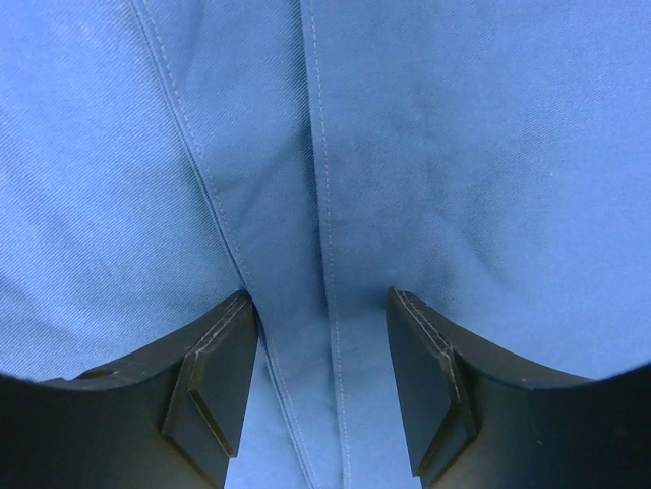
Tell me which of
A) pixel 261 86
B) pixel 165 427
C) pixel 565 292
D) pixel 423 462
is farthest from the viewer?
pixel 565 292

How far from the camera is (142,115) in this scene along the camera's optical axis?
113mm

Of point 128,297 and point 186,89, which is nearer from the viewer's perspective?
point 186,89

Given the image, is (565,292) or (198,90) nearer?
(198,90)

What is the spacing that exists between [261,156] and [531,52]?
9.1 cm

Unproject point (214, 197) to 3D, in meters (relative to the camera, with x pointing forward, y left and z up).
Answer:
(0.124, 0.034, 0.014)

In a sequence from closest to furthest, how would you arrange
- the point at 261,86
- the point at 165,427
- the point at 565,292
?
the point at 165,427 → the point at 261,86 → the point at 565,292

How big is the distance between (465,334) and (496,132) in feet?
0.24

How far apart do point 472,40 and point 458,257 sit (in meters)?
0.07

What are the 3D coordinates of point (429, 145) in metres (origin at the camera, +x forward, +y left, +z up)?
(0.131, -0.035, 0.032)

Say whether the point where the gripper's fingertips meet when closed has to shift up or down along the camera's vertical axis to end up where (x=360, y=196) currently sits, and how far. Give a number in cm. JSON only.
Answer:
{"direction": "up", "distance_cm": 3.4}

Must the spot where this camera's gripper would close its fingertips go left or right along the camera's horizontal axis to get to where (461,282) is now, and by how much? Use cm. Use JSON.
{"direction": "right", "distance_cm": 5.6}

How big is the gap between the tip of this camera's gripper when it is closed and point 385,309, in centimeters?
2.7

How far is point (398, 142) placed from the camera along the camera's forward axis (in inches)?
5.04

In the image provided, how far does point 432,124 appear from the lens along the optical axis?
129mm

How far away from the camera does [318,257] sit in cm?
14.2

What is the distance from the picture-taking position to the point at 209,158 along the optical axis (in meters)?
0.12

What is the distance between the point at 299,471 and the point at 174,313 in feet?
0.32

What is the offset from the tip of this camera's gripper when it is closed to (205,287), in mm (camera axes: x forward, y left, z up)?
(-10, 38, 3)

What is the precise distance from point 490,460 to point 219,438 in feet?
0.20

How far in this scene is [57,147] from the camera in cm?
11.3

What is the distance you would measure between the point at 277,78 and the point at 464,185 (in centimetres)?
7.2

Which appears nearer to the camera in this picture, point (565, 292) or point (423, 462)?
point (423, 462)

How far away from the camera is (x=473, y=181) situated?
0.14m

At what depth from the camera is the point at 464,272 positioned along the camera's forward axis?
0.15 meters

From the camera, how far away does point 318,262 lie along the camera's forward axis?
0.14 m

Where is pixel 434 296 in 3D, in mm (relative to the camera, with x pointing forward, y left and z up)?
(155, -43, -21)
